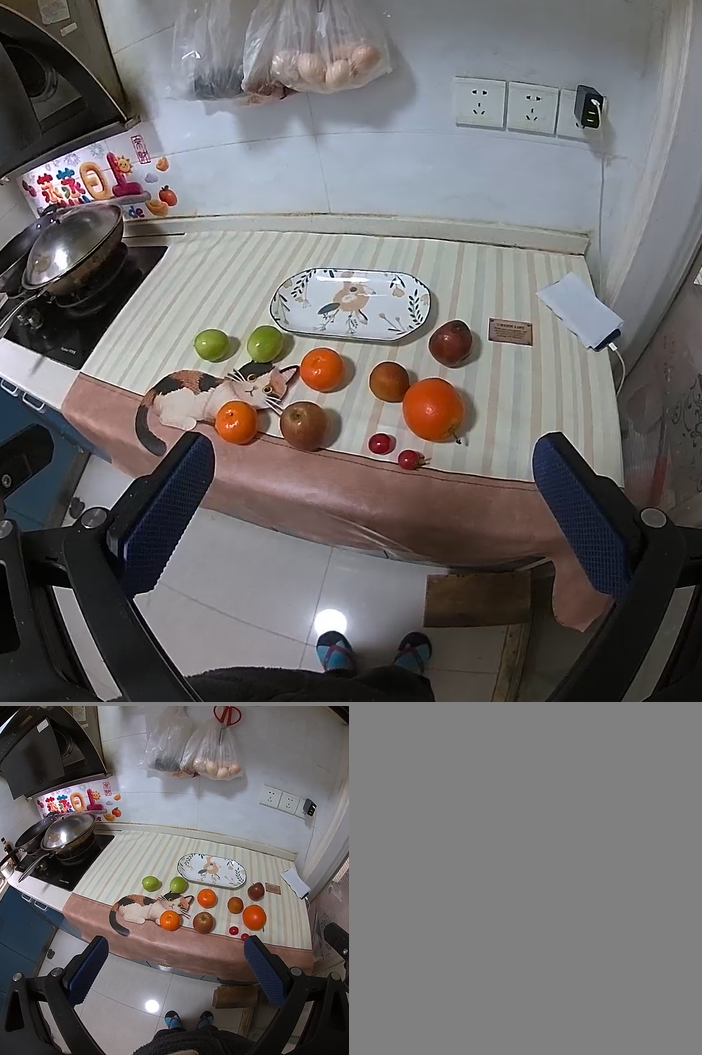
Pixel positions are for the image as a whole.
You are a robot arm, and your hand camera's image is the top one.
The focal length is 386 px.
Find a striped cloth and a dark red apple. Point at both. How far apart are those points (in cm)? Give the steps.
Striped cloth: pixel (227, 282), depth ≈ 76.7 cm
Dark red apple: pixel (451, 343), depth ≈ 53.9 cm
Gap across the image ≈ 43.3 cm
Depth gap = 76.7 − 53.9 = 22.8 cm
Straight-line distance = √(gap across the image² + depth gap²) = √(43.3² + 22.8²) = 48.9 cm
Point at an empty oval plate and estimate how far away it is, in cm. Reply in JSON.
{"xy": [353, 304], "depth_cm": 67.7}
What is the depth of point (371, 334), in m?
0.623
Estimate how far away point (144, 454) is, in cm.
53.1
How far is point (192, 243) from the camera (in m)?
0.891
